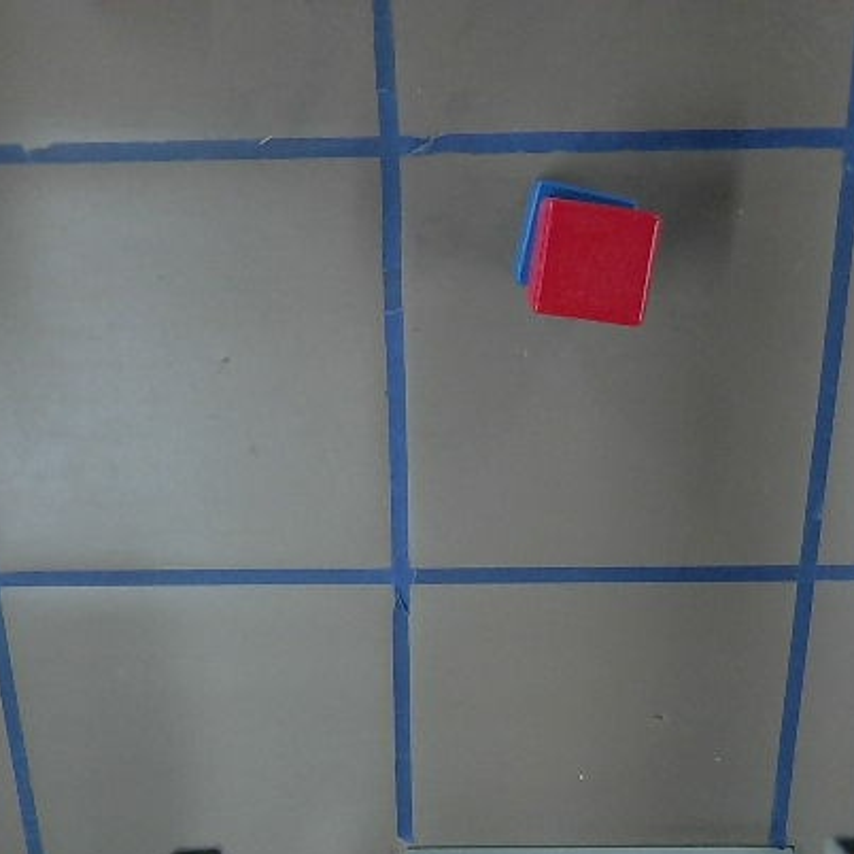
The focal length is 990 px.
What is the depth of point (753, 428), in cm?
55.1
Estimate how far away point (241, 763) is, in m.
0.62
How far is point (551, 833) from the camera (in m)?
0.64
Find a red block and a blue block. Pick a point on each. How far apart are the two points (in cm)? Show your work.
Red block: at (595, 249), depth ≈ 42.8 cm
Blue block: at (549, 190), depth ≈ 47.0 cm
Gap in the image plane ≈ 4.2 cm
Depth gap = 47.0 - 42.8 = 4.2 cm
Straight-line distance = √(gap in the image plane² + depth gap²) = √(4.2² + 4.2²) = 5.9 cm
